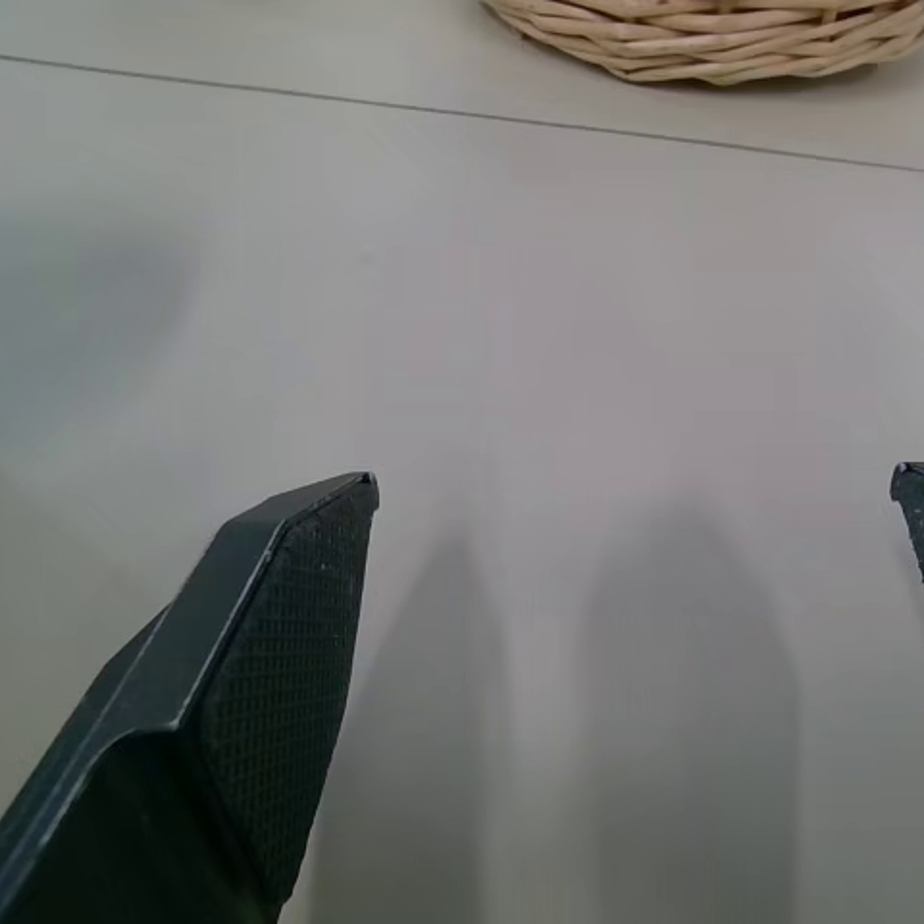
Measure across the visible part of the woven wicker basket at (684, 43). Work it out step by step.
True span ~ 12.5 cm
Edge pixels: (539, 43), (923, 43)
Span in pixels = 923 - 539 = 384 px
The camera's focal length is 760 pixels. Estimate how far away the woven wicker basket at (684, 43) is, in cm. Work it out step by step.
Depth = focal length * true span / span in pixels = 760 * 12.5 / 384 = 24.7 cm
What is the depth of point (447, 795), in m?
0.10
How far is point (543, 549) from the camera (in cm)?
12.5
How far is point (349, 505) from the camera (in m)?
0.09
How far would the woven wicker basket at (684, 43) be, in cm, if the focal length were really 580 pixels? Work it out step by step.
Depth = focal length * true span / span in pixels = 580 * 12.5 / 384 = 18.9 cm
